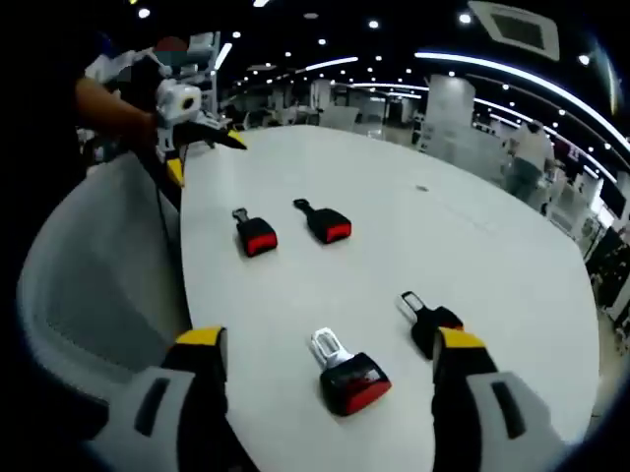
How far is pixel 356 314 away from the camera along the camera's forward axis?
225 mm

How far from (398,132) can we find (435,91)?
5.285 feet

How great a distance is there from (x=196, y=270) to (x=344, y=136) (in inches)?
46.56

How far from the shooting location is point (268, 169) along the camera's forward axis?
23.83 inches

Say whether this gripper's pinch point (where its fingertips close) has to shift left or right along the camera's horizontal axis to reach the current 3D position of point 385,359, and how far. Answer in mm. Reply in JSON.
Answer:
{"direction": "right", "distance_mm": 62}

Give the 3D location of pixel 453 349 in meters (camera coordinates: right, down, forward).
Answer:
(0.061, 0.050, 0.072)

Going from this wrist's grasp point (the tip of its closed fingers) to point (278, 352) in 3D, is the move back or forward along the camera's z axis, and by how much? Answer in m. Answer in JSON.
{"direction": "forward", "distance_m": 0.056}

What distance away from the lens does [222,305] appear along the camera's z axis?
220 millimetres

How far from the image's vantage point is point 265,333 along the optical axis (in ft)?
0.648

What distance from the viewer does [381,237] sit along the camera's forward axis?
348 mm

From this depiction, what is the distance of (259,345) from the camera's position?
185mm

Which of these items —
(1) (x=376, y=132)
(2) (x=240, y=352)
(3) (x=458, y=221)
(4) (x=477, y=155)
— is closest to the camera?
(2) (x=240, y=352)

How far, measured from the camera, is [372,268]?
0.935 ft

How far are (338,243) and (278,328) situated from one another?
16.9cm

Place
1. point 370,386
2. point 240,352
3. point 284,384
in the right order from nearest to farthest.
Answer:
point 370,386
point 284,384
point 240,352

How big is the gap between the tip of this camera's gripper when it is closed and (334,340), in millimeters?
80

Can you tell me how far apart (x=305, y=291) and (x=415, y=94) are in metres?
5.894

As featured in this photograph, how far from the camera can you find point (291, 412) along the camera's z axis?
5.27 inches

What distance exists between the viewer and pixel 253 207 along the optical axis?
40.6 centimetres

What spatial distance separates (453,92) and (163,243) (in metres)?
4.970

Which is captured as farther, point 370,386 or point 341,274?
point 341,274

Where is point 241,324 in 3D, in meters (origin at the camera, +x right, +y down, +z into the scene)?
(-0.086, 0.092, 0.202)

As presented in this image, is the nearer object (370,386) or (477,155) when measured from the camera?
(370,386)

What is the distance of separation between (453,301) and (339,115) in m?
1.660

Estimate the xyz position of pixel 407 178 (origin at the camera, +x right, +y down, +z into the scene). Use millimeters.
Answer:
(279, -203, 610)

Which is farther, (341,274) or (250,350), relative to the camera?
(341,274)

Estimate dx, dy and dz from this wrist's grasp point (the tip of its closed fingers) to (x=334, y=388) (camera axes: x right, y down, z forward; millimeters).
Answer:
(7, 56, 9)
